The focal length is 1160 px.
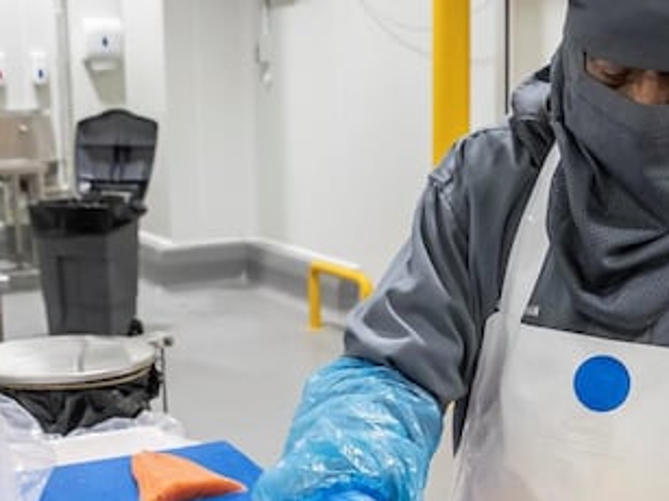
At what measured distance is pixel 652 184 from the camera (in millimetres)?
1263

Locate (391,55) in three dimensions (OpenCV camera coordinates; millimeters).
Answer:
(288, -963, 5824)

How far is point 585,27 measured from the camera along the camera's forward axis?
1.23 m

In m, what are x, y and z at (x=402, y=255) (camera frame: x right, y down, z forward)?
(0.08, 0.01, 1.37)

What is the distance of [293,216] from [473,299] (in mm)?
5686

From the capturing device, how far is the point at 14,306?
7158 mm

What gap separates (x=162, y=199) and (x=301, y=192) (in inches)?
44.4

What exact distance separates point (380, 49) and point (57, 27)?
11.1 feet

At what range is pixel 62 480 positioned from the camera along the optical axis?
1651 millimetres

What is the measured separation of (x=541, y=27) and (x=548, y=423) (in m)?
3.20

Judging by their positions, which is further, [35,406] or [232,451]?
[35,406]

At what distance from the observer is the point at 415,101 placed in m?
5.64

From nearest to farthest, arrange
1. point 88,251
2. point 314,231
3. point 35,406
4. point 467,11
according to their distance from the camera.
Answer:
point 35,406 → point 467,11 → point 88,251 → point 314,231

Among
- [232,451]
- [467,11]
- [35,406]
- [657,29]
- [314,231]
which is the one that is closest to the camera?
[657,29]

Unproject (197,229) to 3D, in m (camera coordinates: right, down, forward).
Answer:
(-0.87, -0.13, 7.49)

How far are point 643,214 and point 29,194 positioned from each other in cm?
742

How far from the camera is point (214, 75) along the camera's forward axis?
24.4 ft

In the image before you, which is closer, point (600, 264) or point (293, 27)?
point (600, 264)

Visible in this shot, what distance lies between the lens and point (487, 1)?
16.0ft

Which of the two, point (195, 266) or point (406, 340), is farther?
point (195, 266)

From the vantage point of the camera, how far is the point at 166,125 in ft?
23.9

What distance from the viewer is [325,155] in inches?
257

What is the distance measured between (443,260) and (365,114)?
4.82 metres
